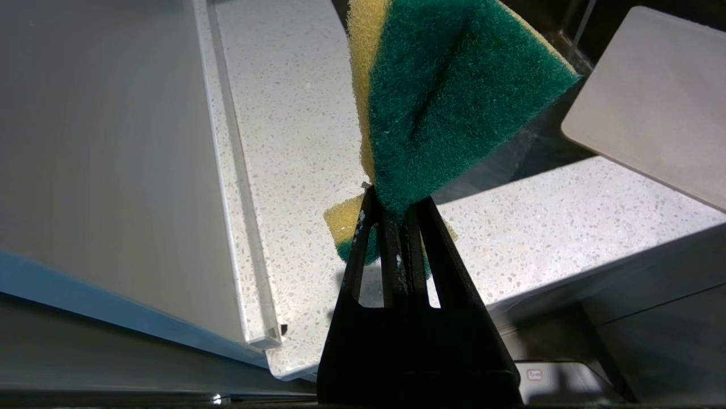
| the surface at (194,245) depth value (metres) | 0.244 |
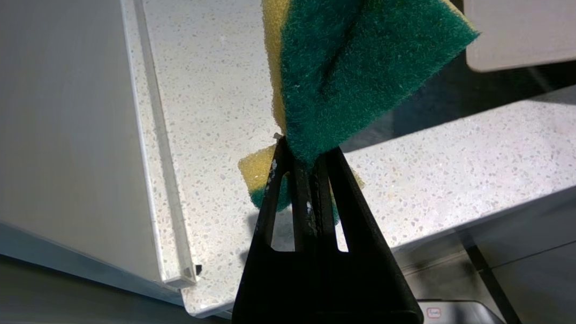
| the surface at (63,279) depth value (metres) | 0.189 |
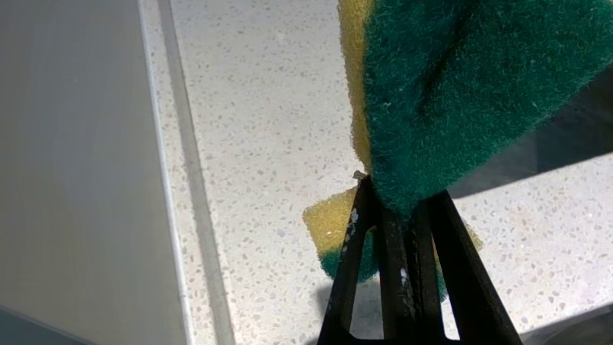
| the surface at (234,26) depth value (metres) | 0.463 |
